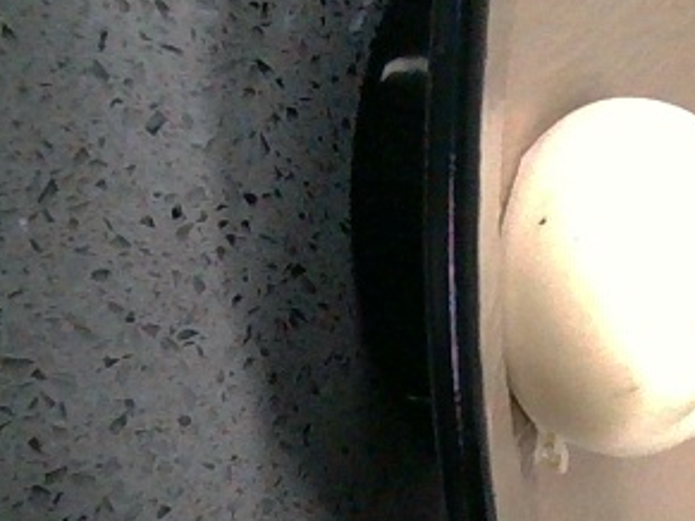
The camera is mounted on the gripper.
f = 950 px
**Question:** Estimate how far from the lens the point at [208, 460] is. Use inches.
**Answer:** The camera is 5.1 inches from the point at [208, 460].

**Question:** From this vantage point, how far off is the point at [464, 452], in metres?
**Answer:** The depth is 0.084 metres.

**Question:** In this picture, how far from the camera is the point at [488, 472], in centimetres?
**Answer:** It's about 8.6 centimetres away.

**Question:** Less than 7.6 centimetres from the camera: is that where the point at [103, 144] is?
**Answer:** No.

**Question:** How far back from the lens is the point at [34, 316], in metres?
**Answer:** It's roughly 0.106 metres from the lens.

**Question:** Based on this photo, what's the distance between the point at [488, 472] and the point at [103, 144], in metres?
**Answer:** It's about 0.060 metres.

